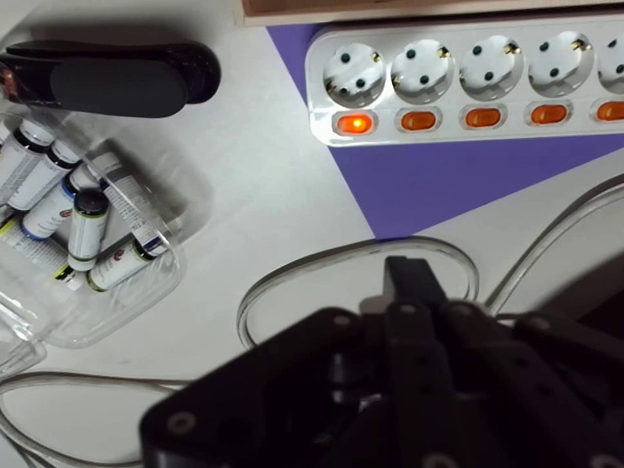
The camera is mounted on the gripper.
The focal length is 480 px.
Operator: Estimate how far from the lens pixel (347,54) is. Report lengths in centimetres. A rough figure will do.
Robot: 31
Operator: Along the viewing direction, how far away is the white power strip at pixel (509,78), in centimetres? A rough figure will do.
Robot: 30
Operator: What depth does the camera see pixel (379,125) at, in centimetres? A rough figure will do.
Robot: 31
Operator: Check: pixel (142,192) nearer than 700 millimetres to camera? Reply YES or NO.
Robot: YES
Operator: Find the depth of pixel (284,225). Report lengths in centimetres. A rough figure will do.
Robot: 40
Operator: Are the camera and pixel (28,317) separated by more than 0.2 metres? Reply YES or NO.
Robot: YES
